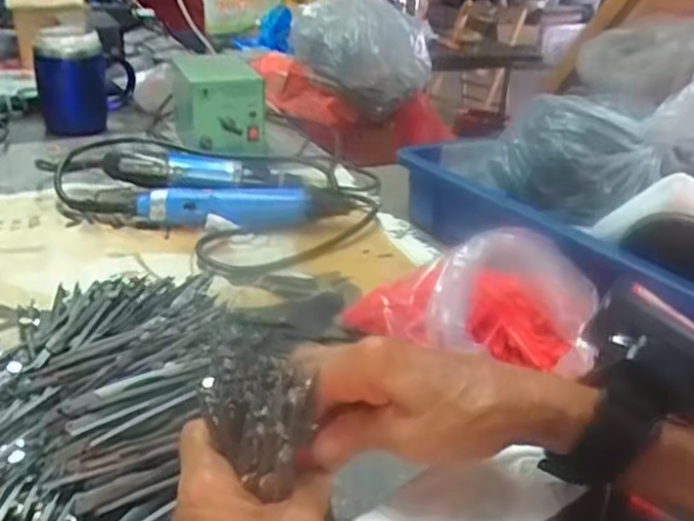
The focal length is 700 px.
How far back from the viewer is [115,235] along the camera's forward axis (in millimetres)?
650

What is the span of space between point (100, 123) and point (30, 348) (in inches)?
19.95

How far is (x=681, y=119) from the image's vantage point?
56.1cm

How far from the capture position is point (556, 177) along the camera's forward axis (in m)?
0.580

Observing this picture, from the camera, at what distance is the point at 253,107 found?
81.7cm

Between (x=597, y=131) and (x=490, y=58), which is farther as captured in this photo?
(x=490, y=58)

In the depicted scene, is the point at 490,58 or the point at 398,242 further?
the point at 490,58

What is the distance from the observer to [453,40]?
2.392 meters

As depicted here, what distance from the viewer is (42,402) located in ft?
1.322

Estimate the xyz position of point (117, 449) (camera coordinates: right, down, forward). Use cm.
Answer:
(-12.2, 10.1, 37.4)

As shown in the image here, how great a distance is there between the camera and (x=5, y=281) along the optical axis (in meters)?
0.573

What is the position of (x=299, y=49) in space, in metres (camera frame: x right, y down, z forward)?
(-0.073, -0.321, 1.065)

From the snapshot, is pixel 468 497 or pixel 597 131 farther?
pixel 597 131

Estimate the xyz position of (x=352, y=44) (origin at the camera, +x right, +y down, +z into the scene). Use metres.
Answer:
(0.008, -0.303, 0.982)

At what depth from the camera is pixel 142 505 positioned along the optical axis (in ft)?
1.185

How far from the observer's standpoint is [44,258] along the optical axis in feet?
1.991

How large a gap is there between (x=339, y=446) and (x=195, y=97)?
0.568 m

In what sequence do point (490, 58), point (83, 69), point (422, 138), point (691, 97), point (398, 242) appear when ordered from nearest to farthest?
point (691, 97), point (398, 242), point (83, 69), point (422, 138), point (490, 58)

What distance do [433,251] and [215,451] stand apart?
1.342 feet

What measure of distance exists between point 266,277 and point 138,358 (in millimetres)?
190

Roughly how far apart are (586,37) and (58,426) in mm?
770

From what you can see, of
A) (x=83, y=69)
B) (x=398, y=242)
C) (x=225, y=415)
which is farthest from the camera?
(x=83, y=69)

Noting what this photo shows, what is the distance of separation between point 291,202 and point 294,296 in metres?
0.127
